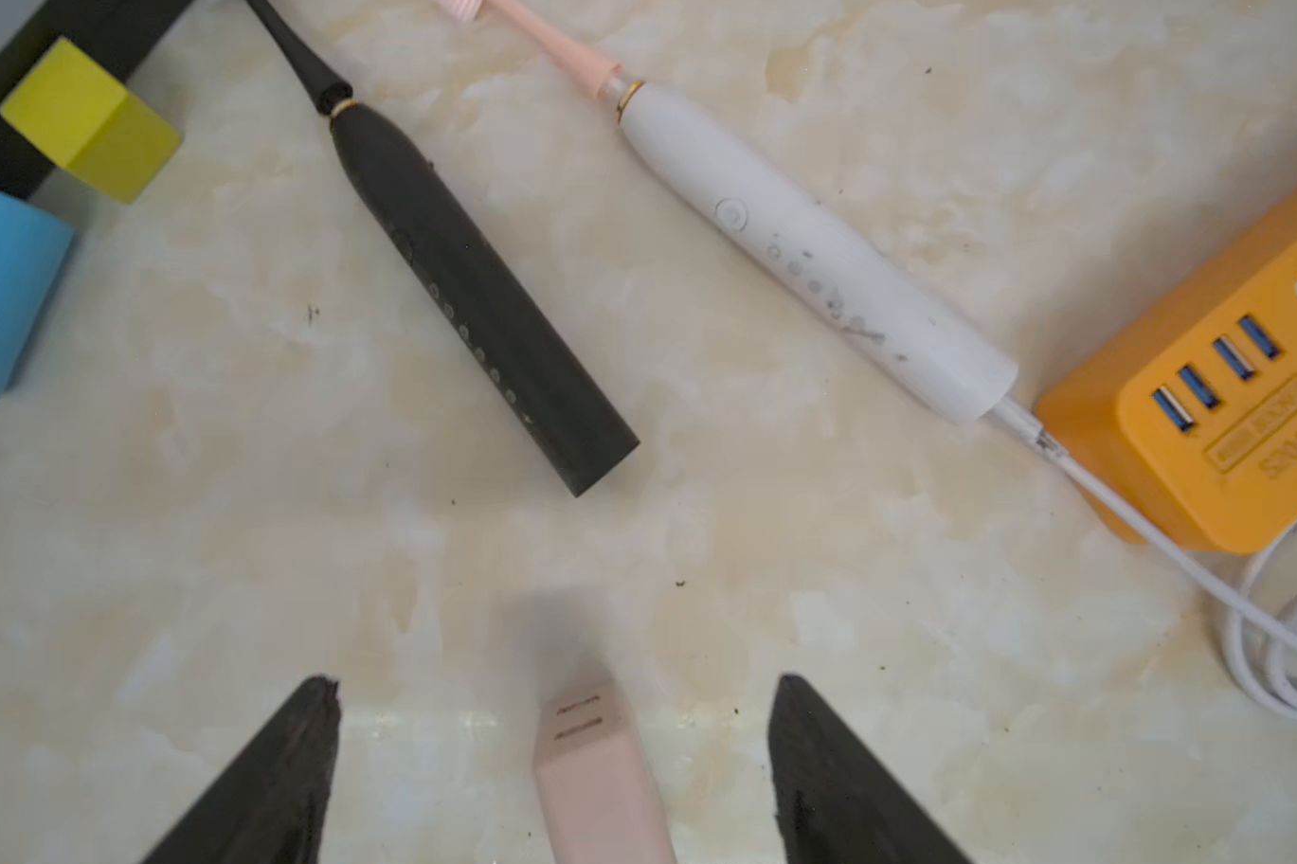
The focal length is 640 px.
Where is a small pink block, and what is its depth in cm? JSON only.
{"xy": [604, 794], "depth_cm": 14.7}
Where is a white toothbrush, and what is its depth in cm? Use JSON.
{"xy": [816, 263], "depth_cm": 18.5}
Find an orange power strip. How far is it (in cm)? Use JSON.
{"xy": [1269, 429], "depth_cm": 16.5}
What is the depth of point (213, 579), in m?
0.20
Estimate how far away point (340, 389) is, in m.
0.20
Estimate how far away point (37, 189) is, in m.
0.22
